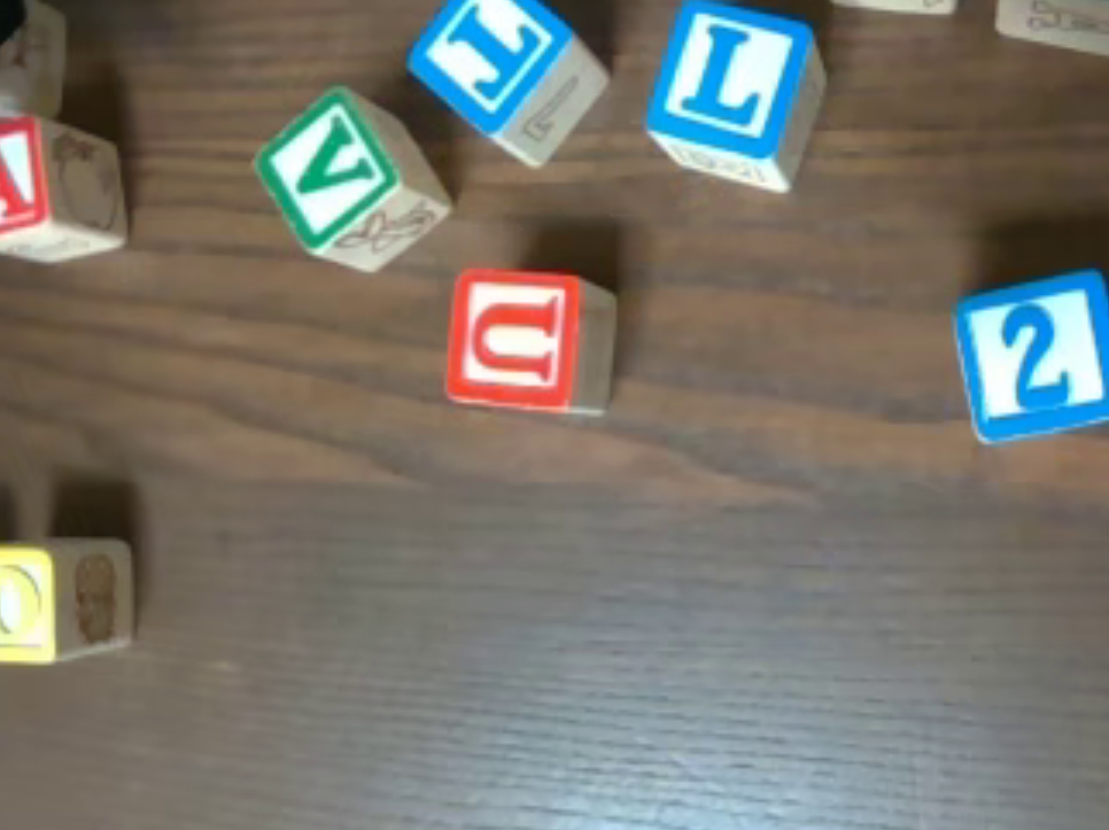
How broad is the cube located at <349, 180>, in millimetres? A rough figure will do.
36 mm

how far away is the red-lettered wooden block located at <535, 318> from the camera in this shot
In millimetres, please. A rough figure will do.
250 mm

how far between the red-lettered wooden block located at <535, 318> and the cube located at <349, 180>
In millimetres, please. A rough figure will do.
57 mm

